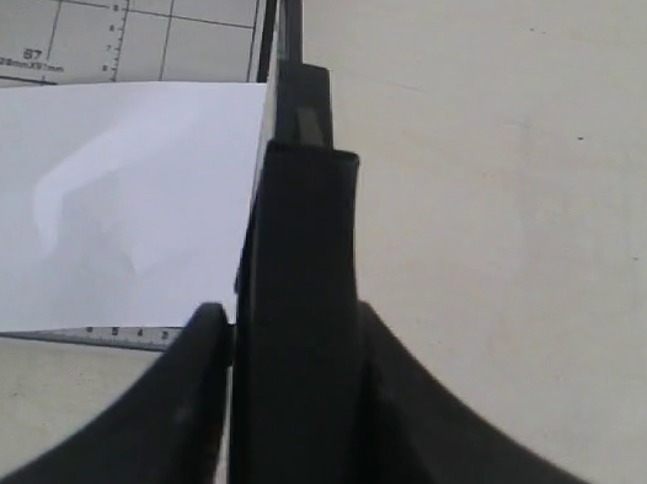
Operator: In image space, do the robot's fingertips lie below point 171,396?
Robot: no
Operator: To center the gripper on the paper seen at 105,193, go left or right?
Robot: left
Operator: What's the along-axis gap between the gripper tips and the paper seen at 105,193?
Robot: 5 in
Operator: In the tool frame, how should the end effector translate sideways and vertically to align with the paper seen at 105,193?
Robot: left: 3 in and down: 1 in
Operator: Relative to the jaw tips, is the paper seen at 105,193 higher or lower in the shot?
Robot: higher
